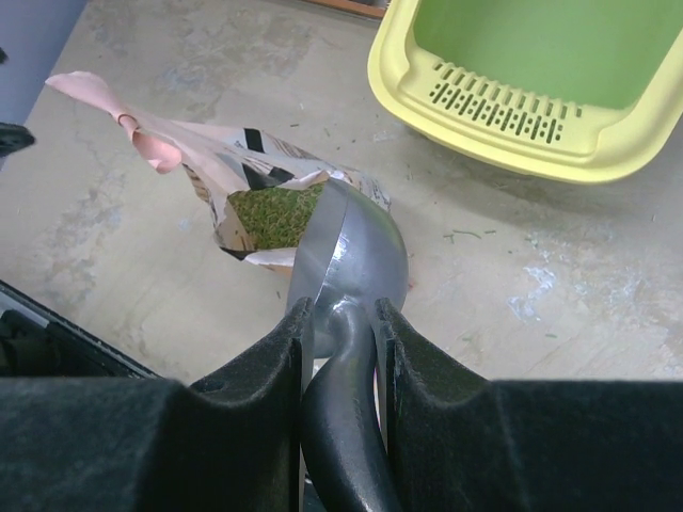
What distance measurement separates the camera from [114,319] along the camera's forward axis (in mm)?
539

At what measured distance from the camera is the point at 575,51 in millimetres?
454

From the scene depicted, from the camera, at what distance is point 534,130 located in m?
0.36

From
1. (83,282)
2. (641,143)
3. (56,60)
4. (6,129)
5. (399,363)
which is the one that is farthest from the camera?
(56,60)

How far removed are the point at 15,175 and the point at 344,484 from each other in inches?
29.64

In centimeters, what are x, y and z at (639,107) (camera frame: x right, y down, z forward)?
(23.5, -12.5, 33.4)

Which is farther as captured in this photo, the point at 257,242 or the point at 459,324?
the point at 459,324

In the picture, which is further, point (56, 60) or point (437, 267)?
point (56, 60)

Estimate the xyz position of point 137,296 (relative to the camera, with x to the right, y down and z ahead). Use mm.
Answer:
(-272, 44, 536)

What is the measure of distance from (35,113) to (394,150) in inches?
22.07

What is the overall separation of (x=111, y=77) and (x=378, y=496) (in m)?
0.71

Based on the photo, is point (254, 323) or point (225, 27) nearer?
point (254, 323)

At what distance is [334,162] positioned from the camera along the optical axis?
50.4 centimetres

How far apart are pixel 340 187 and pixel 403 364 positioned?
11.1 cm

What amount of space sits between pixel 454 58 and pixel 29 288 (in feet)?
2.10

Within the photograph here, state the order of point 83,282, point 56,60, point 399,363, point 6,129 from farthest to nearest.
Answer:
point 56,60 → point 83,282 → point 6,129 → point 399,363

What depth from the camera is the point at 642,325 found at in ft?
1.31

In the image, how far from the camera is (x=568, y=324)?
41.6 cm

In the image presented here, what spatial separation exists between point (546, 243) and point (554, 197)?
5.0cm

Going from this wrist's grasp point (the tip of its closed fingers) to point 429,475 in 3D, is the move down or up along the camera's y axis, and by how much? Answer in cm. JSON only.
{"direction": "down", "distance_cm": 1.7}

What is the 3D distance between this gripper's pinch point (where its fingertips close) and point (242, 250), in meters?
0.16

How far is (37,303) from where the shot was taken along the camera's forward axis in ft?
1.87

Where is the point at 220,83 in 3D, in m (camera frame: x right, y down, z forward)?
(-0.173, -0.240, 0.562)

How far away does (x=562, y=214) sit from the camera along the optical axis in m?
0.43

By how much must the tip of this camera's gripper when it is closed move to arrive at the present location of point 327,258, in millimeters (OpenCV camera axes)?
(-7, -17, 8)

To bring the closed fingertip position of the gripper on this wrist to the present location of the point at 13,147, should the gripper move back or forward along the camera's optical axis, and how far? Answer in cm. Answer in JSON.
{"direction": "forward", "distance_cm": 8.4}

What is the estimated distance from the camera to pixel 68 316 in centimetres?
55.6
